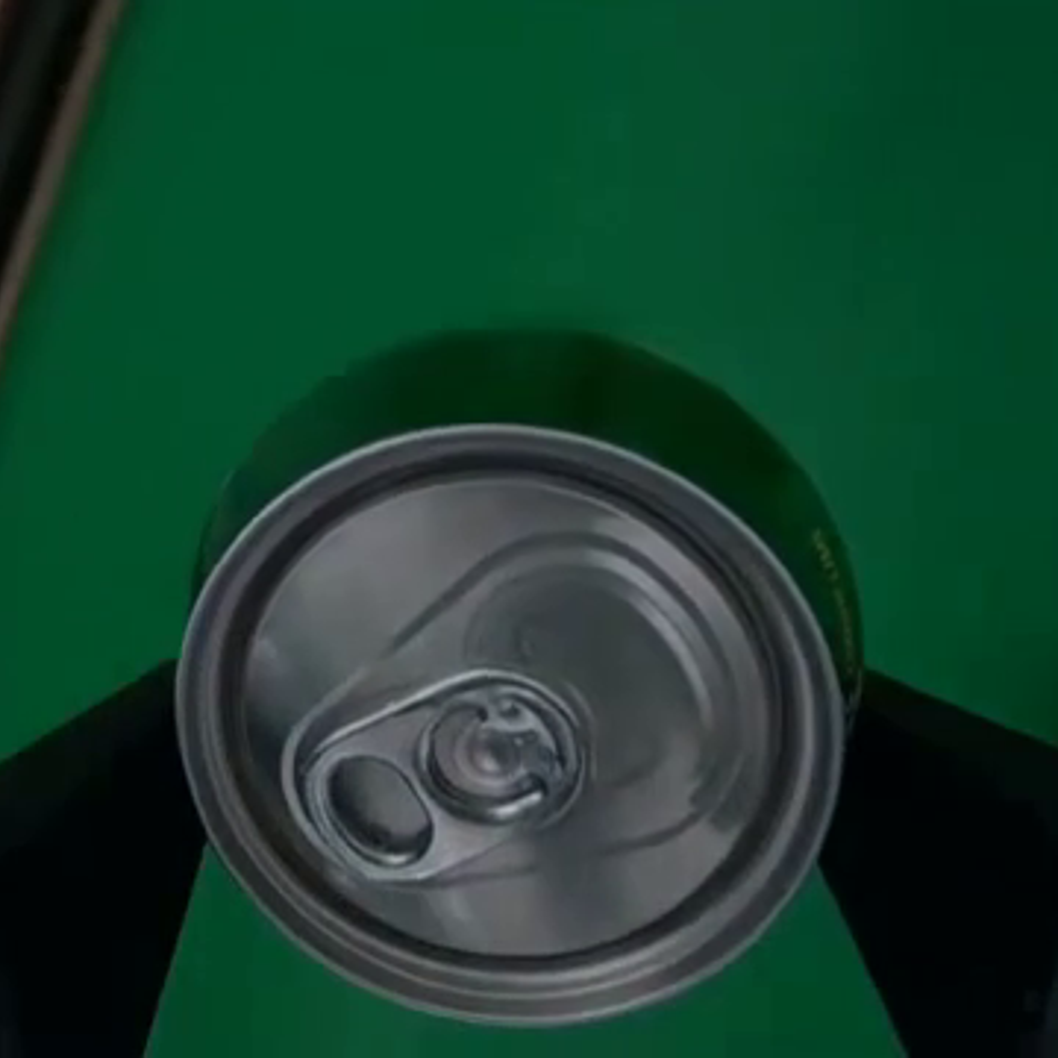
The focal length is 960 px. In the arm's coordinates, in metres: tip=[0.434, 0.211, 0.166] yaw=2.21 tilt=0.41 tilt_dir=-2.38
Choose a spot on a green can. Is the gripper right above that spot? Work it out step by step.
Green can: pixel (518, 721)
Going straight down, the gripper lands at: (488, 704)
Error right in the picture ≈ 0.001 m
Error up in the picture ≈ 0.002 m
Picture right, in the arm's axes = (cos(yaw), sin(yaw)) = (cos(2.21), sin(2.21)) = (-0.597, 0.803)
Picture up, in the arm's axes = (-sin(yaw), cos(yaw)) = (-0.803, -0.597)
Move = error right · picture right + error up · picture up = 0.001 · (-0.597, 0.803) + 0.002 · (-0.803, -0.597) = (-0.002, 0.000) m
Target = tip + move = (0.434, 0.211) + (-0.002, 0.000) = (0.432, 0.211) m
Length of the move = √((-0.002)² + 0.000²) = 0.002 m
Lined up (within 0.02 m)? 0.002 < 0.02, so yes
